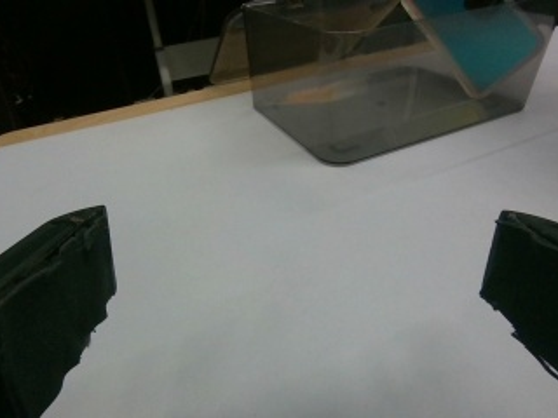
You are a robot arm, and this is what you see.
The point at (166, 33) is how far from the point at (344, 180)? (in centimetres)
About 161.0 cm.

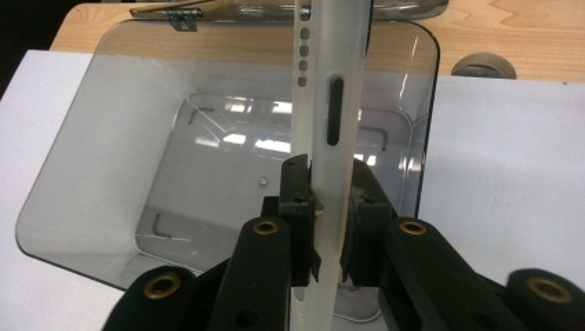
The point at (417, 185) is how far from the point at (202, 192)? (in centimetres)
About 19.5 cm.

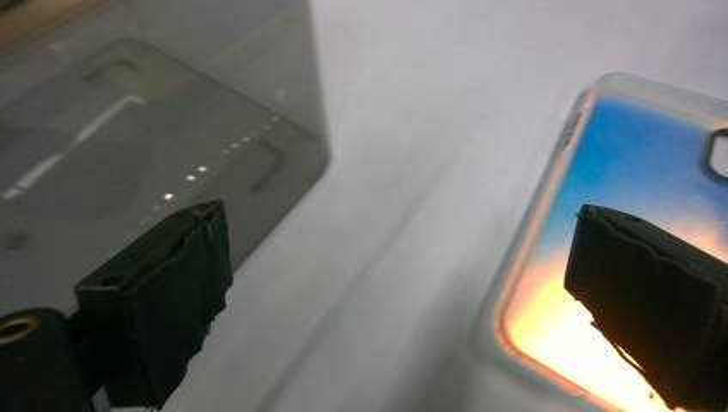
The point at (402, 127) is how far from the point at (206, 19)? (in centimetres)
About 14.6 cm.

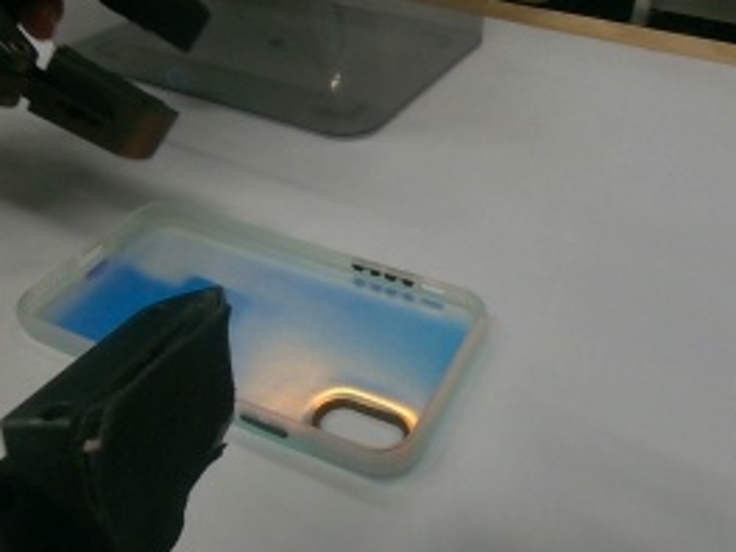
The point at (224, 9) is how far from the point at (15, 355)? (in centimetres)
About 17.8 cm.

